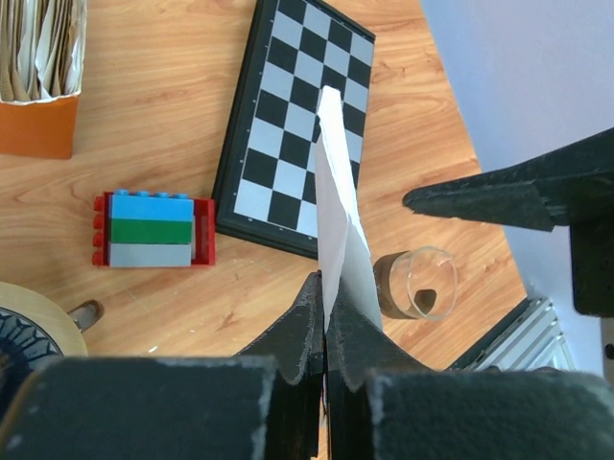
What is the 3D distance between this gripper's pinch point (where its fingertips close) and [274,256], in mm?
321

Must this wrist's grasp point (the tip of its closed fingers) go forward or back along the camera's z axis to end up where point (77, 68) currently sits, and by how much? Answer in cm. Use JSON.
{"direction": "forward", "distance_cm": 12.4}

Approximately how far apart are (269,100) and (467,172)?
1.262 ft

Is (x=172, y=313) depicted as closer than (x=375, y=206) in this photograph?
Yes

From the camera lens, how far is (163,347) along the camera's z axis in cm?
39.2

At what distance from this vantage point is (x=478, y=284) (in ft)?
2.109

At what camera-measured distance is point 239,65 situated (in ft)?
1.595

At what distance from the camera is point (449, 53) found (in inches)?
28.64

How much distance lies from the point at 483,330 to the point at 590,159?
1.866 ft

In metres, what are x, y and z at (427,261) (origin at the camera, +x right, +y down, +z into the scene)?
(0.127, 0.033, 0.429)

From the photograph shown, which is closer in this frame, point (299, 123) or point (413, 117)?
point (299, 123)

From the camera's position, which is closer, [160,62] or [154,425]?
[154,425]

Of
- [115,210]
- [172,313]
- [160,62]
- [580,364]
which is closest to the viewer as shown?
[115,210]

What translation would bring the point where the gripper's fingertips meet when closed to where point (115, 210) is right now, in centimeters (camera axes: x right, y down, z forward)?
(-15.8, -3.4, 18.7)

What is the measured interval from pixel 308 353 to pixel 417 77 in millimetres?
657

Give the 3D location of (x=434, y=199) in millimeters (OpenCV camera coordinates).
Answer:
(47, -11, 151)

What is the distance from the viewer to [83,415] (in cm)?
3.2

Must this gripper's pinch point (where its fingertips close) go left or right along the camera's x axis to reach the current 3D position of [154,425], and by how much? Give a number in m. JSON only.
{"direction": "left", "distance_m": 0.018}

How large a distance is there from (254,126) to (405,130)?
10.71 inches

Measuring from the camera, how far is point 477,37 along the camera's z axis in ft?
2.241

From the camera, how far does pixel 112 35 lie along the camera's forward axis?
41.8 centimetres

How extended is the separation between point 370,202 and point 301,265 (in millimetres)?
140

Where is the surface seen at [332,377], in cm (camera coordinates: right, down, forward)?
(0.4, 2.5, 6.9)

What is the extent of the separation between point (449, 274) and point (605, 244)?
0.383m

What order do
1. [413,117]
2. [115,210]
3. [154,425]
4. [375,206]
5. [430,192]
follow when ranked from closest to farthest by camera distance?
[154,425], [430,192], [115,210], [375,206], [413,117]

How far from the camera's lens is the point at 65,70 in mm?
276

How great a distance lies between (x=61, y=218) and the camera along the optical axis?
0.368m
